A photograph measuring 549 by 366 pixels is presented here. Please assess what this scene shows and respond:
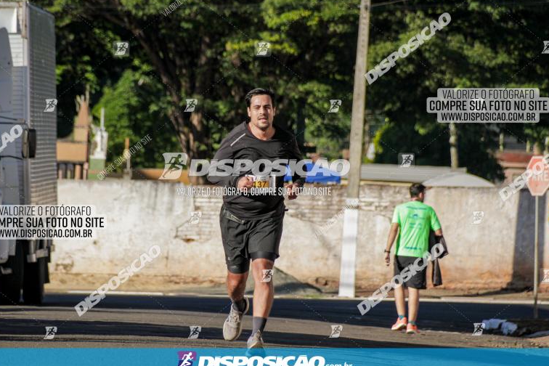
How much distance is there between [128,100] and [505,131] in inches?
1137

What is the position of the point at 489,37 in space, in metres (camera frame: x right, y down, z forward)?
(6.20, -4.20, 31.36)

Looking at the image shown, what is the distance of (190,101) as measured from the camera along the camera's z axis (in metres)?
32.2

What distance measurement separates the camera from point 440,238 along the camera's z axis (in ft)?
46.2

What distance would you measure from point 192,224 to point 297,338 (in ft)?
51.0

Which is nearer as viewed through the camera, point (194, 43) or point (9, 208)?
point (9, 208)

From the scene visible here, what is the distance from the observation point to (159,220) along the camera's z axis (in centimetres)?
2690

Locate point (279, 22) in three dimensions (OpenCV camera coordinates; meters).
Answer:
(0.15, -4.43, 29.99)

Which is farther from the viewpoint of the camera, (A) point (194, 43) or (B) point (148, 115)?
(B) point (148, 115)

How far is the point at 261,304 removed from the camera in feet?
28.5

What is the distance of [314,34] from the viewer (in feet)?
102

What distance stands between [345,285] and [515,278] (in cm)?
471

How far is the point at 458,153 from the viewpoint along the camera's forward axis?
65.2 metres

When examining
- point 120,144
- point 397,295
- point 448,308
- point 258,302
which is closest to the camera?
point 258,302

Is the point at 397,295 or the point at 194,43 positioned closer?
the point at 397,295

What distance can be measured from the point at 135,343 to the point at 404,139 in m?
57.1

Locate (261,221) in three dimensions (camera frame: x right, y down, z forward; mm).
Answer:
(-110, 311, 8844)

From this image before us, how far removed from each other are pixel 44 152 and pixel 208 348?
9.13 meters

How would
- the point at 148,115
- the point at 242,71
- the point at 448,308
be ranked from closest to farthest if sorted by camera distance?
the point at 448,308
the point at 242,71
the point at 148,115

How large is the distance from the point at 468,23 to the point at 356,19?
12.4ft

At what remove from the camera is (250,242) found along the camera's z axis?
29.0 feet

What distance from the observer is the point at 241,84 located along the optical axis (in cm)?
3327

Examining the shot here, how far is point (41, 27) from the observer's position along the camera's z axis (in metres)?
17.6
